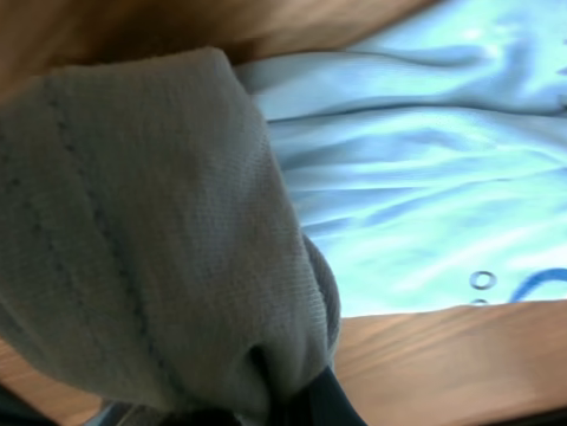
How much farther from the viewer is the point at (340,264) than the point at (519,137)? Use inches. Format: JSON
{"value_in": 1.8}

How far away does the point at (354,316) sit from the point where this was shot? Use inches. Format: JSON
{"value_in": 9.6}

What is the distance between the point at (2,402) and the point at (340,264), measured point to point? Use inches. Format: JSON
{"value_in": 10.9}

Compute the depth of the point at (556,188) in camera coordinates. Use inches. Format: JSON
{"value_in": 7.8}

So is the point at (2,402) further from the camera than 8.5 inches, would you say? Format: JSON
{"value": true}

